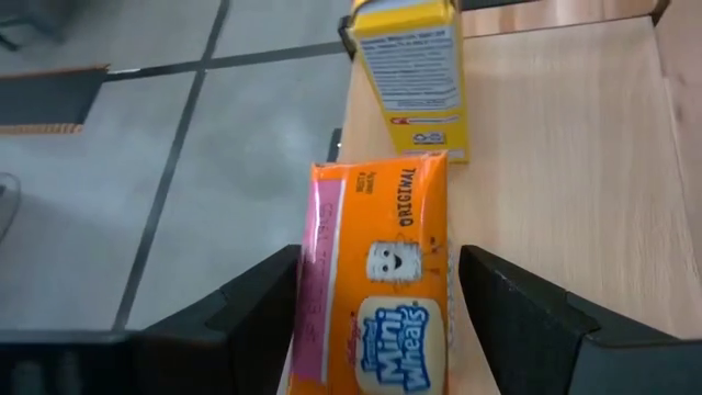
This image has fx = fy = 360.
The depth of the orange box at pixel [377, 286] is 8 cm.
